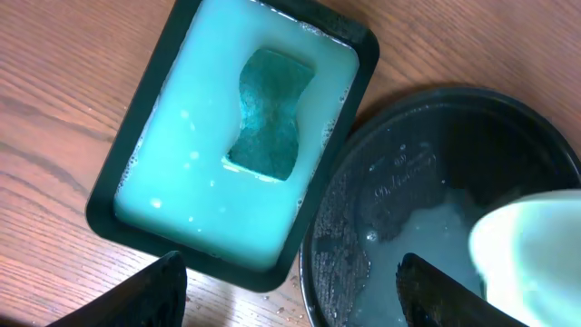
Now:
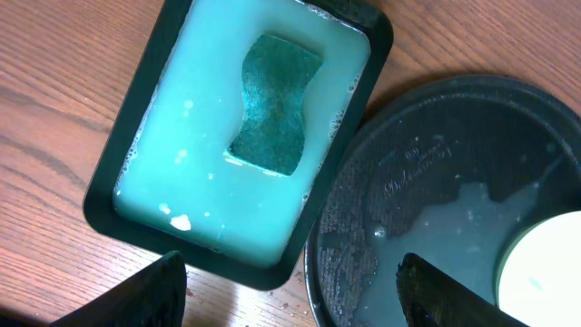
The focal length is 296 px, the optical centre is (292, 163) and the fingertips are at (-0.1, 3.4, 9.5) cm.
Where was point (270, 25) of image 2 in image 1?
[265, 41]
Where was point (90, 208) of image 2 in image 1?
[92, 213]
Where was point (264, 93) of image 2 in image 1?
[260, 103]
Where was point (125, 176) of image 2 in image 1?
[126, 183]
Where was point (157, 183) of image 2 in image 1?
[157, 189]
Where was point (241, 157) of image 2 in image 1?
[238, 163]
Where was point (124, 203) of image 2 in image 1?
[125, 208]
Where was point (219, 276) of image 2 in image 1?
[216, 280]
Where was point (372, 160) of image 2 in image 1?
[363, 166]
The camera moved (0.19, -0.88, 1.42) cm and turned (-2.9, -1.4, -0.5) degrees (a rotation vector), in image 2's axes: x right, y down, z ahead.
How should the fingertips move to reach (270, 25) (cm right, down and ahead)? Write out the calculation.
Same point in image 1: (265, 41)
Lens distortion: small
With the camera's turn undone = (265, 41) rotated by (2.9, 1.4, 0.5) degrees = (273, 23)
Parallax in x = 273 - 270 = 3 px, too small to triangulate
Estimated depth ≈ 27.7 cm
Right of the camera = (x - centre x) × depth / focal length = (270 - 292) × 27.7 / 296 = -2.1 cm
Down from the camera = (y - centre y) × depth / focal length = (25 - 163) × 27.7 / 296 = -12.9 cm
Offset = (right, down, depth) - fingertips = (-2.1, -12.9, 27.7) - (-0.1, 3.4, 9.5) = (-2.0, -16.3, 18.2) cm
Between the fingers? no
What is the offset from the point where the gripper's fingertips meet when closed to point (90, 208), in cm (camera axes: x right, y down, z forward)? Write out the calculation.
Same point in image 1: (92, 213)
Lens distortion: small
With the camera's turn undone = (92, 213) rotated by (2.9, 1.4, 0.5) degrees = (103, 195)
Parallax in x = 103 - 90 = 13 px
Pixels from centre = 103 - 292 = -189 px
Depth = (focal length × move right - pixels from centre × move ahead) / parallax = (296 × 0.19 - (-189) × 1.42) / 13 = (56.24 - (-268.38)) / 13 = 324.62 / 13 = 25.0 cm
Right of the camera ≈ -17.3 cm
Down from the camera ≈ 3.8 cm
Offset = (right, down, depth) - fingertips = (-17.3, 3.8, 25.0) - (-0.1, 3.4, 9.5) = (-17.2, 0.4, 15.5) cm
Between the fingers? no
